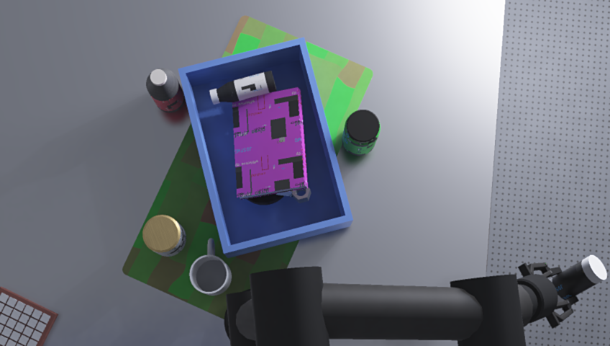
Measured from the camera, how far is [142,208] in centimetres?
208.7

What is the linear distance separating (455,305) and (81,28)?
3.627 ft

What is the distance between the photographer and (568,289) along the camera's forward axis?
1.687 metres

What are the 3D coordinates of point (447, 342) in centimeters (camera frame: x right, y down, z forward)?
(28.9, 34.4, 204.8)

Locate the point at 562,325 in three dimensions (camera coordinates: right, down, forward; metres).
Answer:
(0.743, 0.438, 2.902)

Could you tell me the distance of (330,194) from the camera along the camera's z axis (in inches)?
82.27

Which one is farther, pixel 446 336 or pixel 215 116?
pixel 215 116

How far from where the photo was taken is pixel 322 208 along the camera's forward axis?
2.085m

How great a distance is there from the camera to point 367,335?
1405 millimetres

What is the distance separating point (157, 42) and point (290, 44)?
0.311 m

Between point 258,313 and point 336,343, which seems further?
point 336,343

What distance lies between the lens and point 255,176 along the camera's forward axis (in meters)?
1.993

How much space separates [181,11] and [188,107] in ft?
0.883

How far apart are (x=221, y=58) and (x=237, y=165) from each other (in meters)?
0.215

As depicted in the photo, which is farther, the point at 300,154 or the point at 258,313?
the point at 300,154

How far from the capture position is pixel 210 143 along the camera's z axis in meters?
2.105

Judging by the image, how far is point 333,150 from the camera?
1.985 meters
